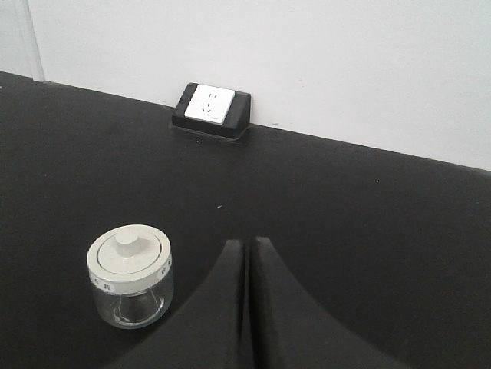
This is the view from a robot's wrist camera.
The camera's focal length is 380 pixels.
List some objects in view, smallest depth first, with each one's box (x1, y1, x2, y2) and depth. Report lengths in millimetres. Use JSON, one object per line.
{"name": "clear jar with white lid", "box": [87, 224, 173, 329], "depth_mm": 355}
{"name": "black and white power socket", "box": [173, 83, 251, 139], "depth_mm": 792}

